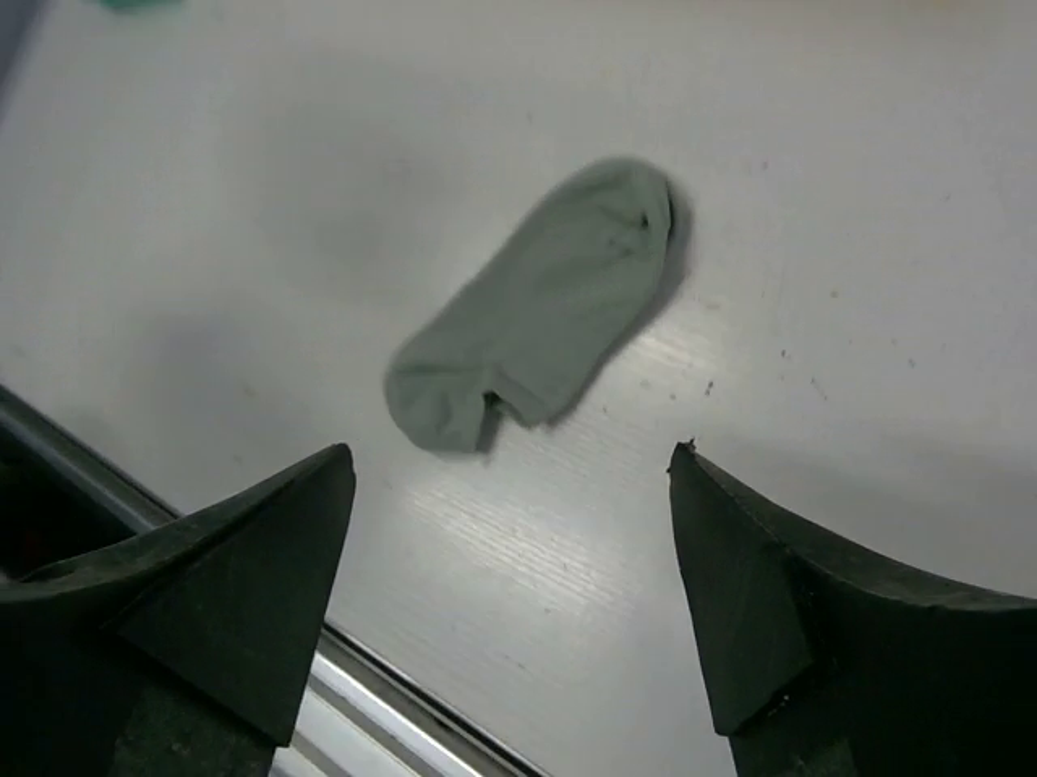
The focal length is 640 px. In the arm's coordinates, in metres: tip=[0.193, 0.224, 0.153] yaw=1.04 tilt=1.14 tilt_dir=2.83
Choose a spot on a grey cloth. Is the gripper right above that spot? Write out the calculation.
Grey cloth: pixel (524, 335)
Where the gripper would land: (659, 492)
Gap right in the picture ≈ -0.062 m
Gap up in the picture ≈ 0.076 m
Picture right, in the arm's axes = (cos(yaw), sin(yaw)) = (cos(1.04), sin(1.04)) = (0.506, 0.862)
Picture up, in the arm's axes = (-sin(yaw), cos(yaw)) = (-0.862, 0.506)
Move = gap right × picture right + gap up × picture up = -0.062 × (0.506, 0.862) + 0.076 × (-0.862, 0.506) = (-0.097, -0.015) m
Goal = tip + move = (0.193, 0.224) + (-0.097, -0.015) = (0.096, 0.209) m
Length of the move = √((-0.097)² + (-0.015)²) = 0.098 m
Lined up (within 0.02 m)? 0.098 ≥ 0.02, so no
